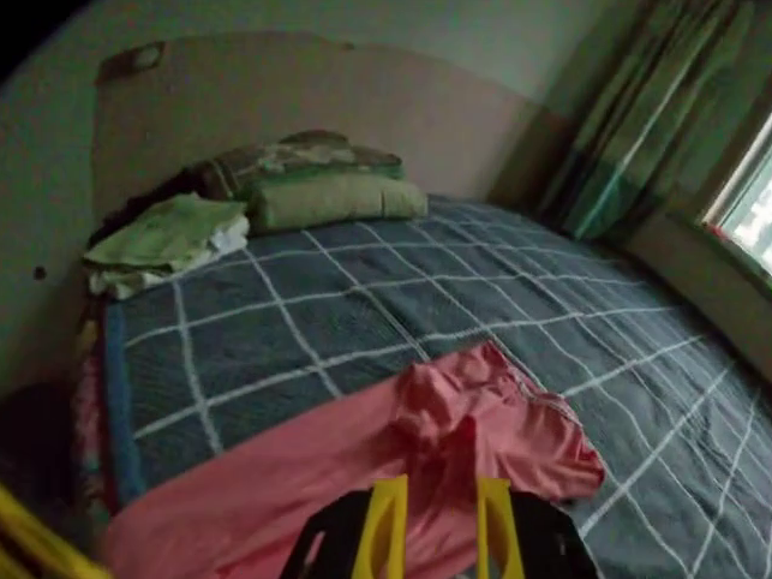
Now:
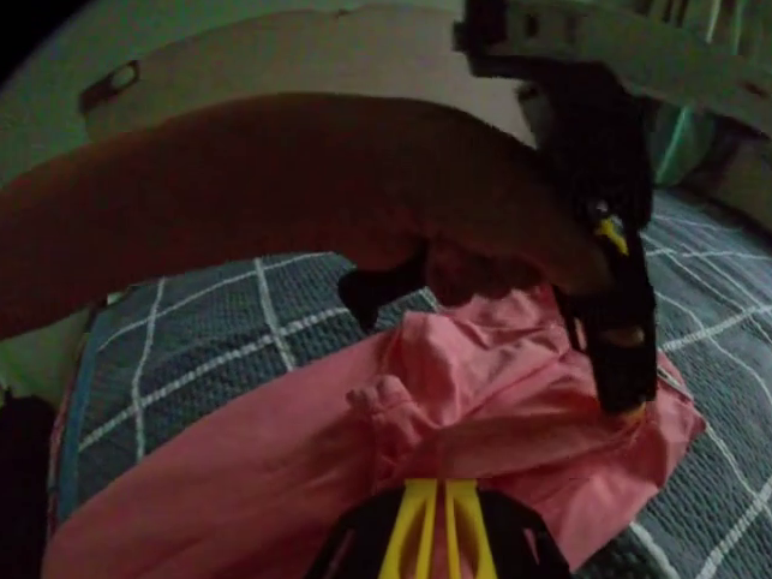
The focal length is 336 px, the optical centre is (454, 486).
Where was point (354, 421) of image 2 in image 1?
[393, 433]
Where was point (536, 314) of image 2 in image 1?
[488, 369]
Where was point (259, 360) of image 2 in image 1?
[309, 384]
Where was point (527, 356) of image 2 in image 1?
[485, 399]
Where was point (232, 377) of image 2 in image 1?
[290, 394]
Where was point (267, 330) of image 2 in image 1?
[310, 361]
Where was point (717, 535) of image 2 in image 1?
[594, 504]
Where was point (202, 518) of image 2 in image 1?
[297, 490]
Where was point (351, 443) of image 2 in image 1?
[394, 447]
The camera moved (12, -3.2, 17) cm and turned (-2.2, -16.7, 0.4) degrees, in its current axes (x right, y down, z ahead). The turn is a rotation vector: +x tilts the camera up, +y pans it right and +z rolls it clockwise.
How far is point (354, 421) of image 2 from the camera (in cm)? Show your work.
Same point in image 1: (393, 433)
Lens distortion: small
Corrected for the turn = (393, 433) rotated by (2.2, 16.7, -0.4) degrees = (491, 420)
Parallax in x = 491 − 354 = 137 px
Pixels from centre = 491 − 454 = 37 px
Depth = (focal length × move right − pixels from centre × move ahead) ÷ parallax = (336 × 12 − 37 × 17) ÷ 137 = (4032 − 629) ÷ 137 = 3403 ÷ 137 = 24.8 cm
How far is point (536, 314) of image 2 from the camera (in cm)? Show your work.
Same point in image 1: (488, 369)
Lens distortion: too large to triangulate
Depth ≈ 31.5 cm
